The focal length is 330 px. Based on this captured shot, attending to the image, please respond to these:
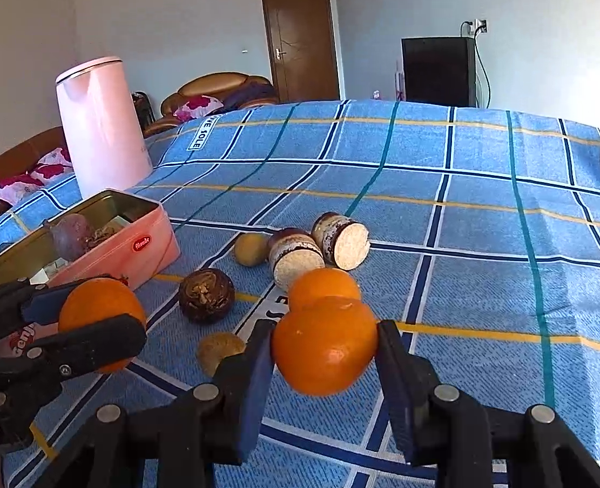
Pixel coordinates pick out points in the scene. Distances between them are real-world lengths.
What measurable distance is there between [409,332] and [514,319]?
0.063 metres

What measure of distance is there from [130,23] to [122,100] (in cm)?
428.2

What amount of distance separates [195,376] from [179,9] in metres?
4.577

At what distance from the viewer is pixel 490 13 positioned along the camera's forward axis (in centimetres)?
111.1

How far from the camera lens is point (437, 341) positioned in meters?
0.159

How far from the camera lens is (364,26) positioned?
9.262 feet

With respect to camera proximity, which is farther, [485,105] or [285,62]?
[285,62]

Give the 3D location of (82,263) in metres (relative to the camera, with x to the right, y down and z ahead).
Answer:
(-0.157, 0.014, 0.201)

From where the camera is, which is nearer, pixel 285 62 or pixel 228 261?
pixel 228 261

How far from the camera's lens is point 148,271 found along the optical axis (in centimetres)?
24.8

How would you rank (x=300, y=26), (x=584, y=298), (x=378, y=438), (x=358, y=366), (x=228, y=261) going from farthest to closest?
(x=300, y=26) → (x=228, y=261) → (x=584, y=298) → (x=378, y=438) → (x=358, y=366)

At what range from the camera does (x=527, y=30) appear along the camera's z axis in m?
0.929

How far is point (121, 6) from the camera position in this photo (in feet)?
9.942

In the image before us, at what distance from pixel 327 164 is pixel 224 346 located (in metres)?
0.290

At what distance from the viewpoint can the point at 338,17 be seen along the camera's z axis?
142.12 inches

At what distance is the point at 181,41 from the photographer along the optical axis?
3471 millimetres

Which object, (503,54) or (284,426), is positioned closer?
(284,426)

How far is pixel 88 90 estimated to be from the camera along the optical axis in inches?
14.78

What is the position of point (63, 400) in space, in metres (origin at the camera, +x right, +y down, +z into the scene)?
(-0.147, 0.095, 0.149)

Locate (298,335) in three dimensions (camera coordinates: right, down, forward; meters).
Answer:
(-0.001, 0.029, 0.103)

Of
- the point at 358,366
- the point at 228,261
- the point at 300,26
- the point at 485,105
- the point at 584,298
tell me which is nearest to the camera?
the point at 358,366

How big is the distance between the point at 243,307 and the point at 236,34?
14.405 ft

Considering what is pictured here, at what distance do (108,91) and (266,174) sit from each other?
28.6 centimetres
